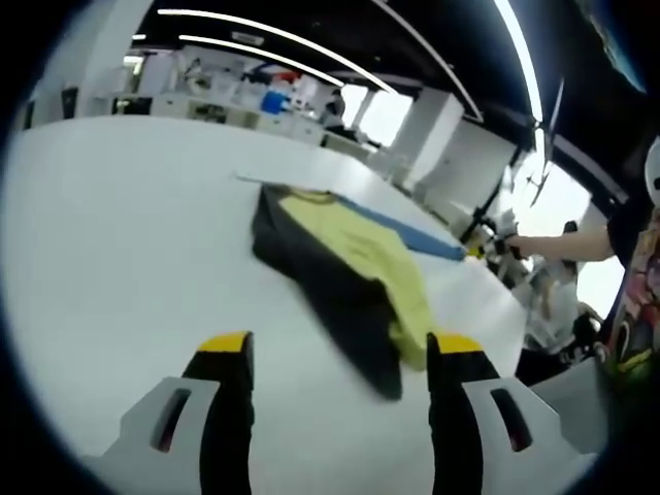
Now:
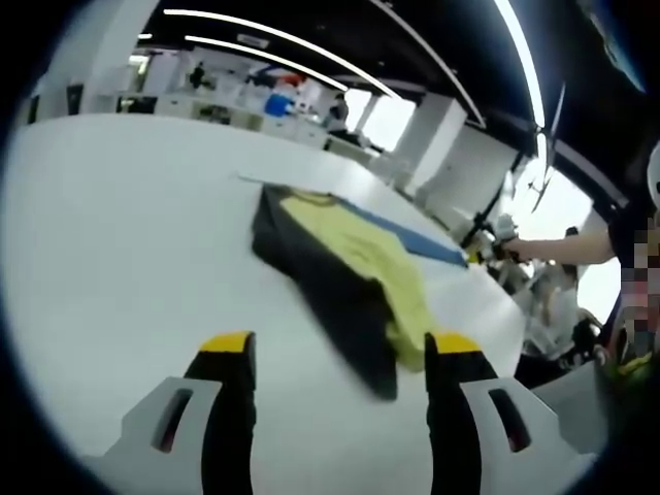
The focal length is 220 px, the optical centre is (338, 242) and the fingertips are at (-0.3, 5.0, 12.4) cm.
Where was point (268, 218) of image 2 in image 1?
[267, 217]
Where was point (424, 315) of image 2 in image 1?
[425, 313]
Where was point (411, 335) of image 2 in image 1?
[414, 335]
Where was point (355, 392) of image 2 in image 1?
[357, 392]
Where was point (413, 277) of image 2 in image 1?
[413, 275]
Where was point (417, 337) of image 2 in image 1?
[419, 337]
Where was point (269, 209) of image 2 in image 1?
[268, 209]
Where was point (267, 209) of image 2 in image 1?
[266, 209]
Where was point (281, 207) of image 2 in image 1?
[279, 207]
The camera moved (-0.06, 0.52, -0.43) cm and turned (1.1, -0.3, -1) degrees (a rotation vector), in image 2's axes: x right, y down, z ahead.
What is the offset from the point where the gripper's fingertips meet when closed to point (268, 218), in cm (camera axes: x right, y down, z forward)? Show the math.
In image 1: (267, 217)
Lens distortion: small
Corrected for the turn = (267, 217) rotated by (-1.1, 0.3, 1) degrees = (269, 220)
Disparity in y = 220 - 218 = 2 px, too small to triangulate
Estimated depth ≈ 31.3 cm
Right of the camera ≈ -10.4 cm
Down from the camera ≈ -3.7 cm
Offset = (right, down, depth) - fingertips = (-10.4, -3.7, 31.3) - (-0.3, 5.0, 12.4) = (-10.1, -8.7, 18.9) cm
Between the fingers? no
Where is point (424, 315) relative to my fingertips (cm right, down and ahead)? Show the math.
In image 1: (425, 313)
Lens distortion: small
Corrected for the turn = (425, 313) rotated by (-1.1, 0.3, 1) degrees = (426, 319)
Disparity in y = 319 - 315 = 4 px, too small to triangulate
Estimated depth ≈ 26.3 cm
Right of the camera ≈ 11.3 cm
Down from the camera ≈ 9.5 cm
Offset = (right, down, depth) - fingertips = (11.3, 9.5, 26.3) - (-0.3, 5.0, 12.4) = (11.6, 4.5, 13.9) cm
Between the fingers? no
